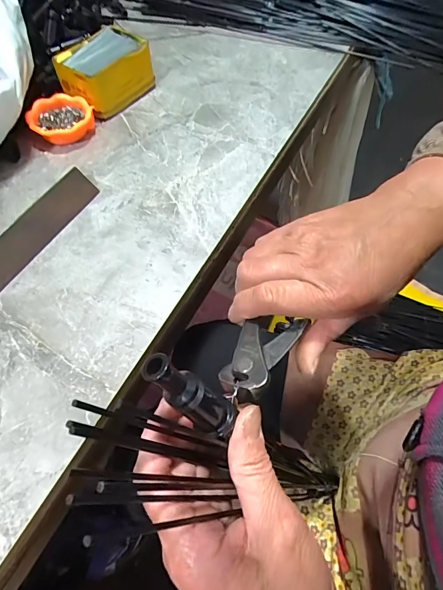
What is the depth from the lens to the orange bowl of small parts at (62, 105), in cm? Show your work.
Opposite edges: (25, 119), (94, 119)
True size across the line of sight ≈ 8.9 cm
Size in pixels = 94 − 25 = 69 px
Focal length ≈ 380 px
Depth = focal length × true size ÷ size in pixels = 380 × 8.9 ÷ 69 = 49.0 cm
